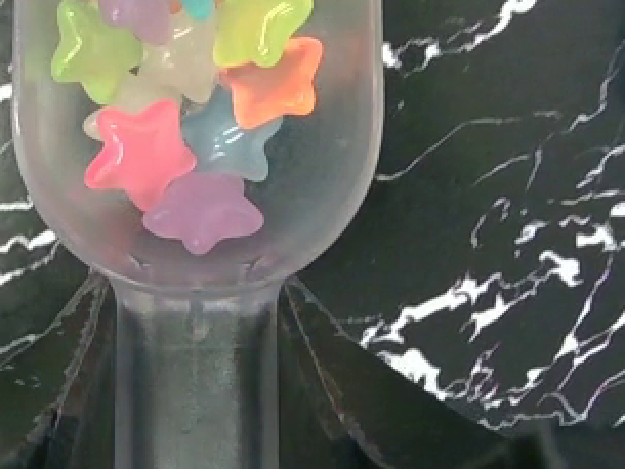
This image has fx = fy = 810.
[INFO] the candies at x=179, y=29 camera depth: 12 cm.
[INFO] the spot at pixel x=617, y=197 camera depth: 36 cm.
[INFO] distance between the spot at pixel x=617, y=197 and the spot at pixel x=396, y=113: 11 cm.
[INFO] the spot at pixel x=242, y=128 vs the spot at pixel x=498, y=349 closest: The spot at pixel x=242, y=128.
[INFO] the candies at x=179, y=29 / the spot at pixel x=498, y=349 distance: 27 cm.
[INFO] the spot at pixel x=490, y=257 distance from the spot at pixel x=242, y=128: 24 cm.
